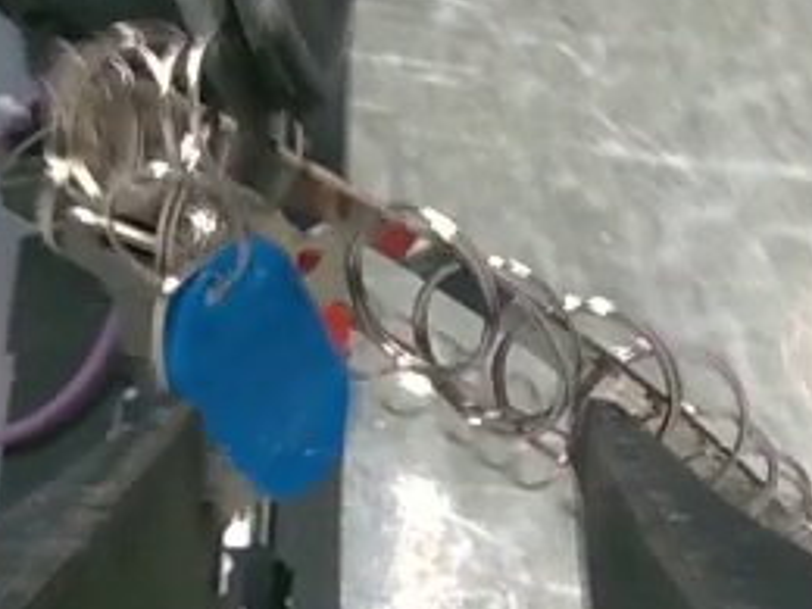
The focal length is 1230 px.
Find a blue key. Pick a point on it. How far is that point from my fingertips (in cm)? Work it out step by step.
Where the fingertips would meet: at (385, 427), depth ≈ 14.9 cm
Blue key: at (251, 351), depth ≈ 14.0 cm
Forward = object depth - fingertip depth = 14.0 - 14.9 = -0.9 cm
Right of the fingertips ≈ -1.5 cm
Down from the fingertips ≈ -1.0 cm
Distance = sqrt(forward^2 + right^2 + down^2) = sqrt((-0.9)^2 + (-1.5)^2 + (-1.0)^2) = 2.0 cm
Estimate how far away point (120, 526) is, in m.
0.105
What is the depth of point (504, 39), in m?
0.605
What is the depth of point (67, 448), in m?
0.540
